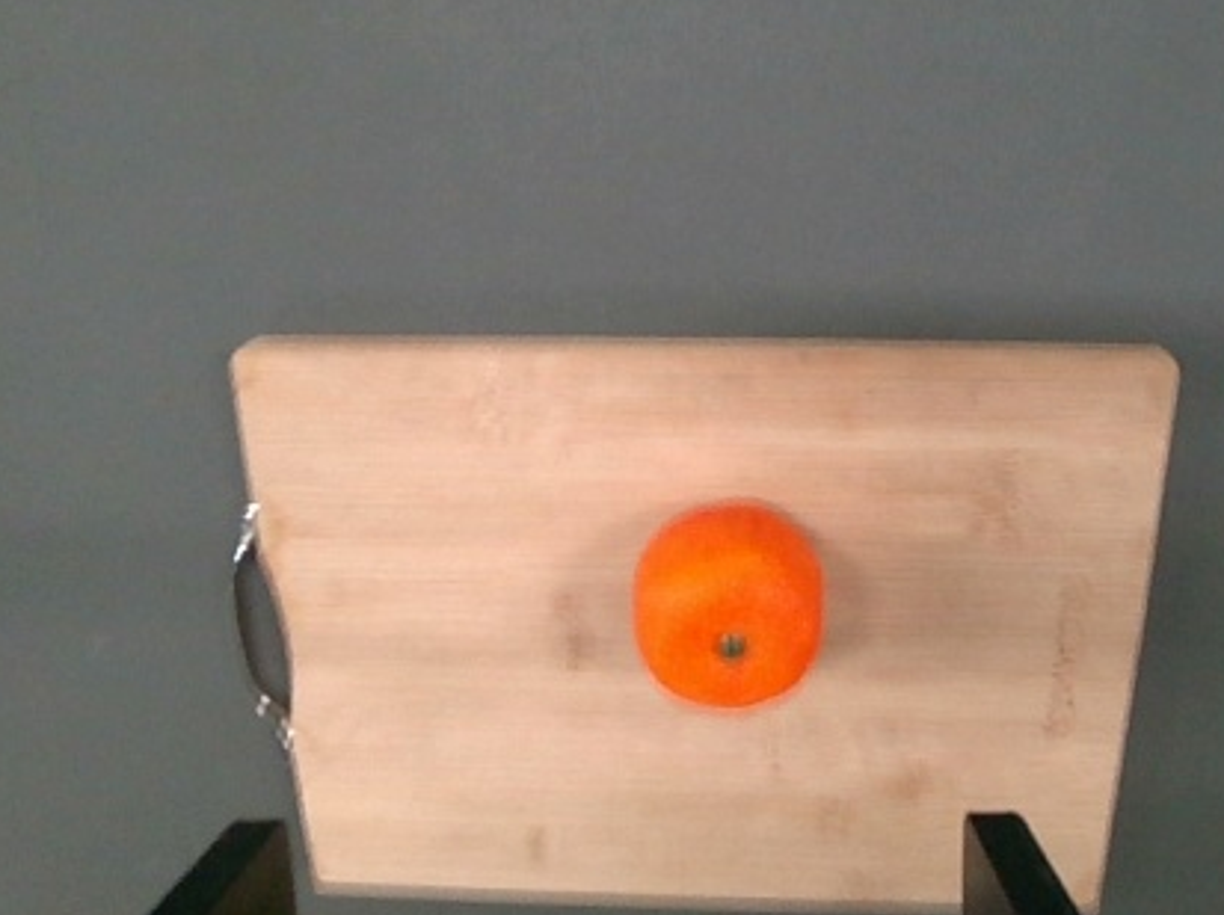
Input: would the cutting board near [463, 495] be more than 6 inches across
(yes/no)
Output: yes
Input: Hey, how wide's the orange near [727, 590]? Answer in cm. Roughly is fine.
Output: 6 centimeters
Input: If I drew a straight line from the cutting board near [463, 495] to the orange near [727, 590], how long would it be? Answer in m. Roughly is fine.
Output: 0.11 meters
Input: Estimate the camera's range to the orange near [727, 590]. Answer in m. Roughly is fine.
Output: 0.37 meters
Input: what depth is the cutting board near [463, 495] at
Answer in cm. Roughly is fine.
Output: 42 centimeters
